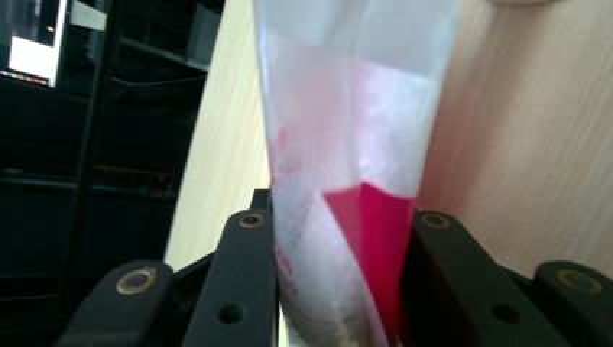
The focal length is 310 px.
[request] Compared with the bag at column 346, row 145, is pixel column 58, row 109 closer to the camera? Answer yes or no.
[reply] No.
[request] How far off is pixel column 172, row 94 from whoever took this picture (cm)? Leave out the unit.
[reply] 173.4
[request] Say the depth of pixel column 486, row 23. Measure in cm. Leave out the unit.
[reply] 14.4
[request] Nearer to camera: pixel column 477, row 214, or pixel column 548, row 273?
[reply] pixel column 548, row 273
[request] the depth at pixel column 480, row 220 (cm)? Leave out the unit.
[reply] 13.7
[request] Say the depth of pixel column 258, row 113. Measure in cm. Leave out the unit.
[reply] 31.6
[request] Measure pixel column 548, row 273 to the bag at column 346, row 145, straight line. Measure in cm. Leave out the unit.
[reply] 4.7
